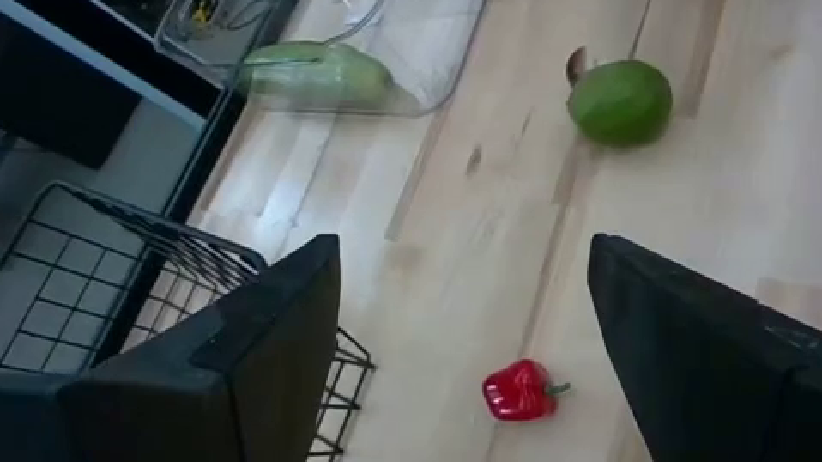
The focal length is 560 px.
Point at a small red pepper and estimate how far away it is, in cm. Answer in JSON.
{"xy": [524, 390], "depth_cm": 26.5}
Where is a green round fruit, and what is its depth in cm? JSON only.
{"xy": [620, 100], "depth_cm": 28.8}
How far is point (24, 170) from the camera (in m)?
2.886
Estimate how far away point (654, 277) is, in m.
0.084
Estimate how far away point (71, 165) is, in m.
2.688
